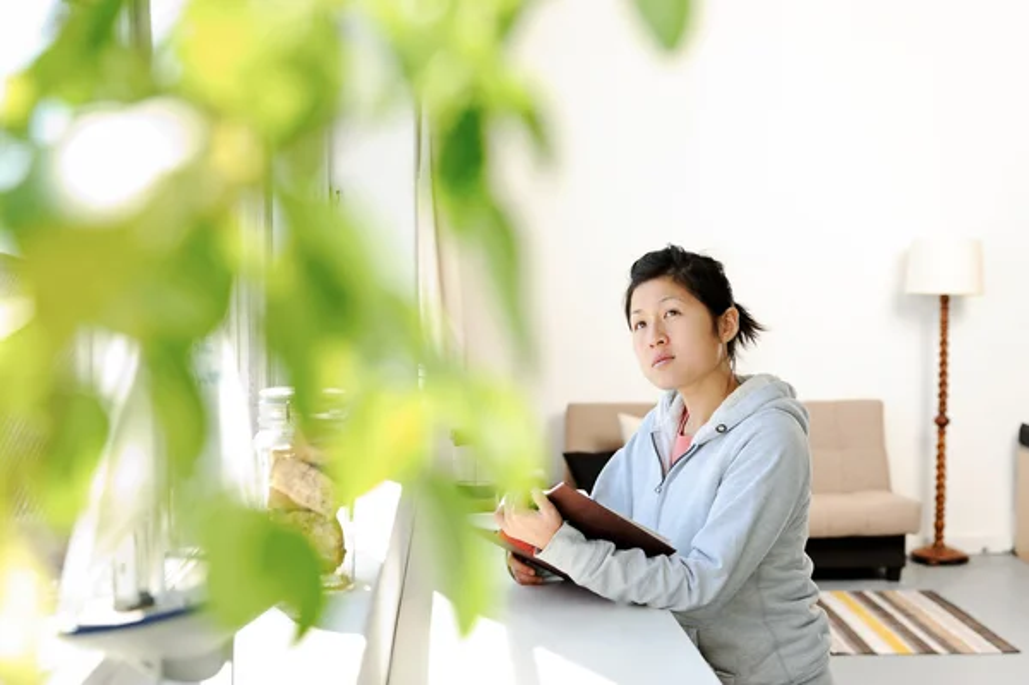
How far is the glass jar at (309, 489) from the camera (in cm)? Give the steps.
Edges: (329, 389), (346, 589)
Actual span ≈ 27.4 cm
Apparent span = √((346 − 329)² + (589 − 389)²) = 201 px
Focal length ≈ 1070 px
Depth = focal length × actual span ÷ apparent span = 1070 × 27.4 ÷ 201 = 145.9 cm
